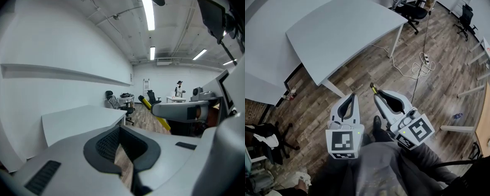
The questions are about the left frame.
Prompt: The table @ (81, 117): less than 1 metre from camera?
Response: yep

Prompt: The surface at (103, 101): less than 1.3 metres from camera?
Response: nope

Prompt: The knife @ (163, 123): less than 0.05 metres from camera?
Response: nope

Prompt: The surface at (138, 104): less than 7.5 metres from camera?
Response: yep

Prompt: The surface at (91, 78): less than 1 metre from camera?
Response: nope

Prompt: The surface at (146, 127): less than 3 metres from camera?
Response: yep

